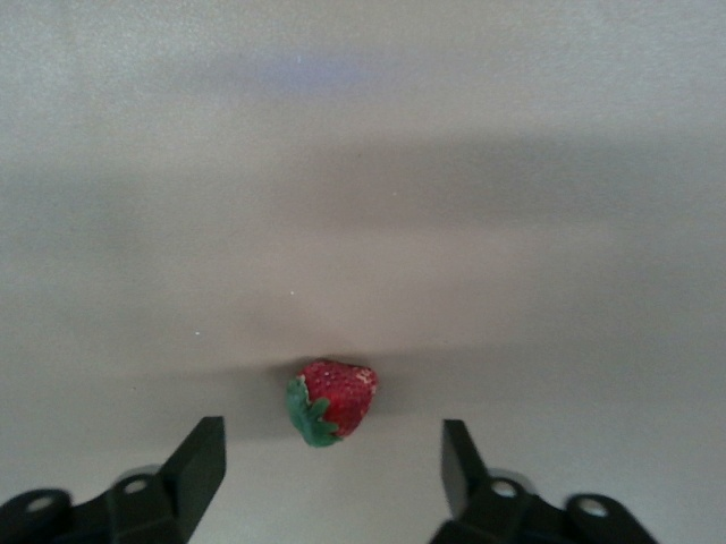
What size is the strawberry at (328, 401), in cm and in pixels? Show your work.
Actual span ≈ 3.3 cm
Opposite edges: (320, 446), (337, 361)
Span in the image = √((337 - 320)² + (446 - 361)²) = 87 px
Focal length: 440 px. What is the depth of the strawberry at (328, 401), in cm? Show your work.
Depth = focal length · actual span / span in the image = 440 · 3.3 / 87 = 16.7 cm
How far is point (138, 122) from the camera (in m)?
0.15
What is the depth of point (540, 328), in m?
0.18
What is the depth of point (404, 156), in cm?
15.6
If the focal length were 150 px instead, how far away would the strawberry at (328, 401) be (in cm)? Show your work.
Depth = focal length · actual span / span in the image = 150 · 3.3 / 87 = 5.7 cm
